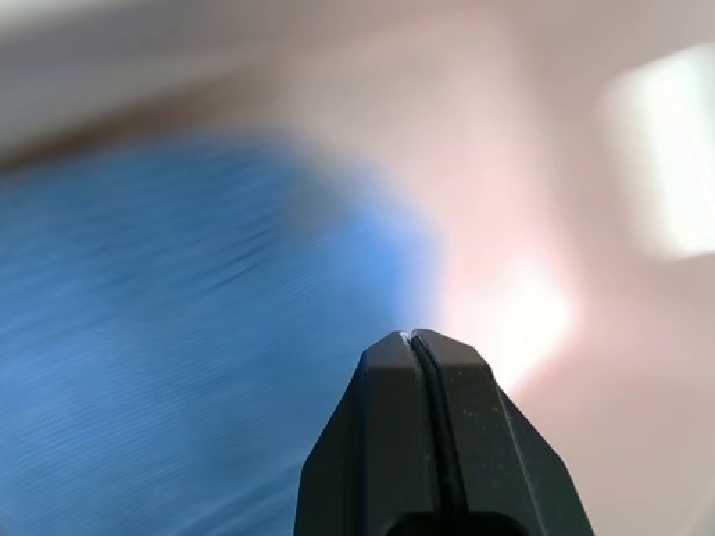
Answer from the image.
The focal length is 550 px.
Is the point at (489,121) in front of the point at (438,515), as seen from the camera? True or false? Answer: false
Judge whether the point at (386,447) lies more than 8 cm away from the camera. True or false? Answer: false
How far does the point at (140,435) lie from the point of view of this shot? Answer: 10.6 cm
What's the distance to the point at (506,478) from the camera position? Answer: 6.1 cm
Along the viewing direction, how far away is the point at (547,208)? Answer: 22.4 cm
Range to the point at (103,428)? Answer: 10.4 cm
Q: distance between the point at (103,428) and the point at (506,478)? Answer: 7.9 cm
